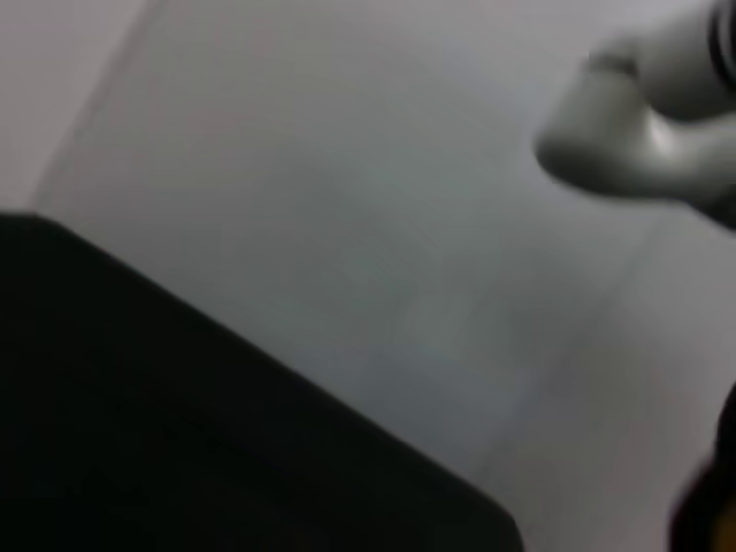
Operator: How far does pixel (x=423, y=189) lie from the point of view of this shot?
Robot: The camera is 69.8 centimeters from pixel (x=423, y=189).
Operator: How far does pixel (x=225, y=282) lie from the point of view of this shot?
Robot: The camera is 69.2 centimeters from pixel (x=225, y=282).
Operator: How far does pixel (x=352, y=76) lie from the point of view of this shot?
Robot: The camera is 67.4 centimeters from pixel (x=352, y=76).
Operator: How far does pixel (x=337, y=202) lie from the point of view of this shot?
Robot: The camera is 69.2 centimeters from pixel (x=337, y=202).
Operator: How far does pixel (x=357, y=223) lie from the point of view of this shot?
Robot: The camera is 69.7 centimeters from pixel (x=357, y=223).
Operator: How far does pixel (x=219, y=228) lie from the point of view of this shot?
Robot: The camera is 68.5 centimeters from pixel (x=219, y=228).
